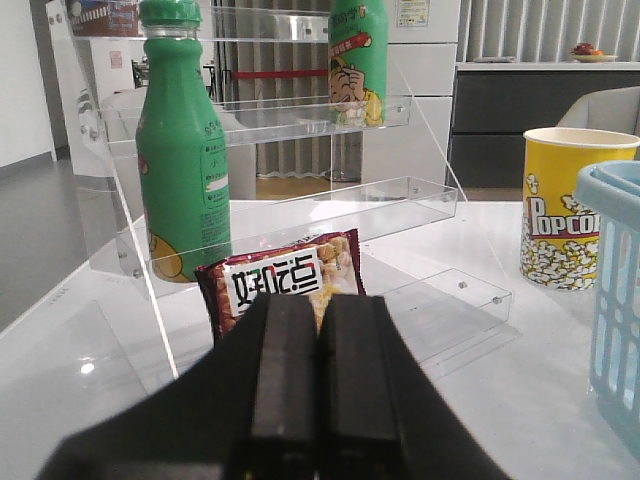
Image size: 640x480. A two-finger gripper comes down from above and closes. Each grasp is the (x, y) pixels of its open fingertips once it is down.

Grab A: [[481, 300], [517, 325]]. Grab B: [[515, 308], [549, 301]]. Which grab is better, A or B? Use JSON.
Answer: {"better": "A", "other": "misses"}

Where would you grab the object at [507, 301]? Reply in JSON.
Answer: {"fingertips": [[481, 317], [514, 308]]}

